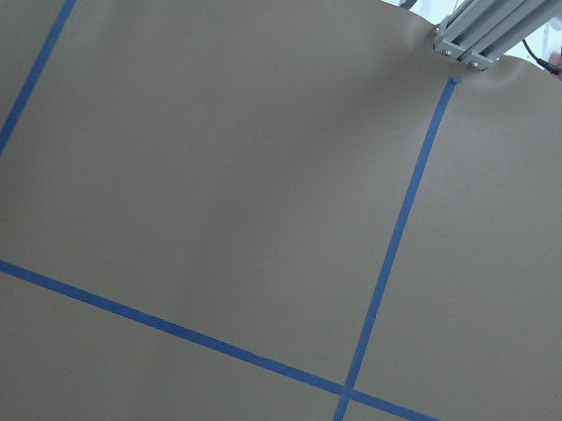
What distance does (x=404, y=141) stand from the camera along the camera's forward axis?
0.490 m

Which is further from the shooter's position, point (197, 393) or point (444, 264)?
point (444, 264)

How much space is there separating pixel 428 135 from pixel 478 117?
6.2 centimetres

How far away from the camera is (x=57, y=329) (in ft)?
1.427

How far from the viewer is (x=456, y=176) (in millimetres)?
492

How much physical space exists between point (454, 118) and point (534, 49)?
0.703 feet

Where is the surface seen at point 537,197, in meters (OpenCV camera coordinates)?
(0.282, -0.014, 0.500)

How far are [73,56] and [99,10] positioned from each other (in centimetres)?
5.5

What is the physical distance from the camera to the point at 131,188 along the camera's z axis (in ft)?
1.493

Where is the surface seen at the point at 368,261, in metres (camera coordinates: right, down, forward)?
(0.090, 0.052, 0.473)

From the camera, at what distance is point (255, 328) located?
45.4cm

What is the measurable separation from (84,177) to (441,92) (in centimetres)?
38.2

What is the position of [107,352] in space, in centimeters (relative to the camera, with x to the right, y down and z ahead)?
(-16.3, 13.3, 43.7)

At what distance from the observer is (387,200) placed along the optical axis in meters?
0.482

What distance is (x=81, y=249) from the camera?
445 mm

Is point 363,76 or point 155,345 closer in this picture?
point 155,345

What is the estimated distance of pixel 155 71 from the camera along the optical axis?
469mm

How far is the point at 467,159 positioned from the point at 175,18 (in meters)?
0.343

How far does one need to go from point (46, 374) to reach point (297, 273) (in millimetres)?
252

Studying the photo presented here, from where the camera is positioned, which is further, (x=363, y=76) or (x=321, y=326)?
(x=363, y=76)

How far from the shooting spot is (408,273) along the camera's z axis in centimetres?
47.6
